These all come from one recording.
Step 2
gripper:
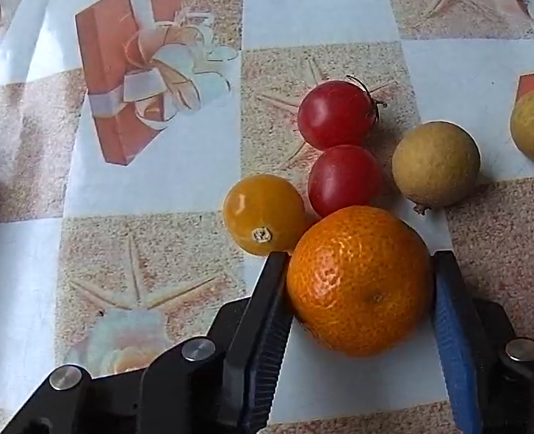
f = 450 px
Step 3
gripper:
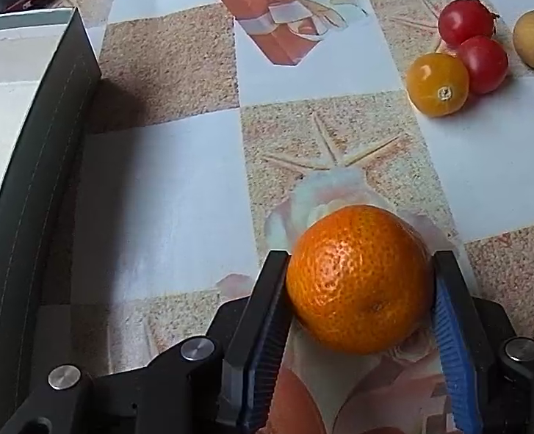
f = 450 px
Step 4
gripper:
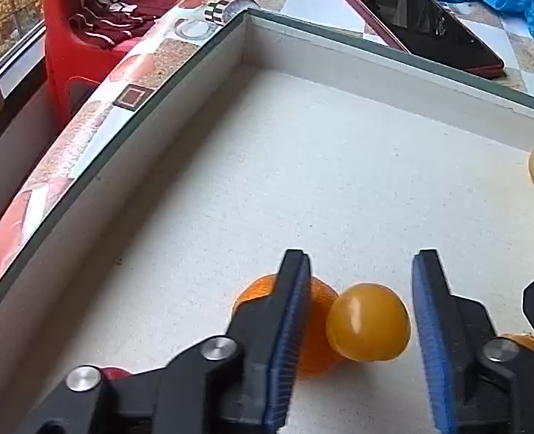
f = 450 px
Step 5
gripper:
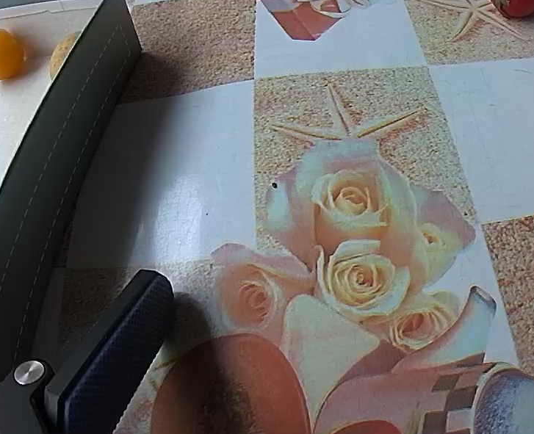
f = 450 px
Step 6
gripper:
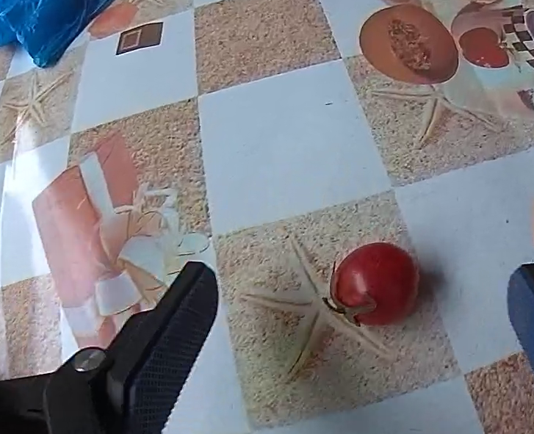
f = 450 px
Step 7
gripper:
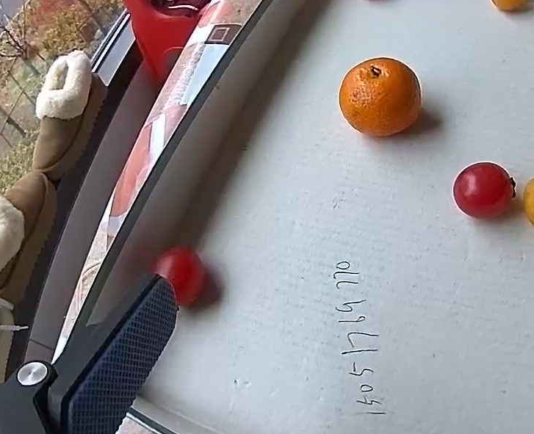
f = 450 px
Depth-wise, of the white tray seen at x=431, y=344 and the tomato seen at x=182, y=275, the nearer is the white tray.
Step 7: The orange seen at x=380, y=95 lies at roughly 18 cm from the camera.
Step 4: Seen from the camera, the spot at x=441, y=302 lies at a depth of 9 cm.
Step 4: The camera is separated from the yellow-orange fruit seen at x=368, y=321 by 10 cm.
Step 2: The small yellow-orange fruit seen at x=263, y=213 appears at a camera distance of 12 cm.
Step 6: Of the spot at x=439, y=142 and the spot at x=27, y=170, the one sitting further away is the spot at x=27, y=170.
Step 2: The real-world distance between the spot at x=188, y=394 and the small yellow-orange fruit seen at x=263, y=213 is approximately 6 cm.
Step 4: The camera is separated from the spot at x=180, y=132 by 22 cm.
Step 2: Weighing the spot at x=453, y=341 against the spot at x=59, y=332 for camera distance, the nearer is the spot at x=453, y=341.
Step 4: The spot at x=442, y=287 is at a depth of 10 cm.
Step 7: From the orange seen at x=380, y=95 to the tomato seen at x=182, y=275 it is 11 cm.
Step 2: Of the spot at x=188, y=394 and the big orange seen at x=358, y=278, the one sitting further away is the big orange seen at x=358, y=278.
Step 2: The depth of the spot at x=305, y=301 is 11 cm.
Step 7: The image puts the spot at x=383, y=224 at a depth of 19 cm.
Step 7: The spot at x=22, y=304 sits 73 cm from the camera.
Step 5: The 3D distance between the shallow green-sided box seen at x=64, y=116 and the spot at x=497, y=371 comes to 14 cm.
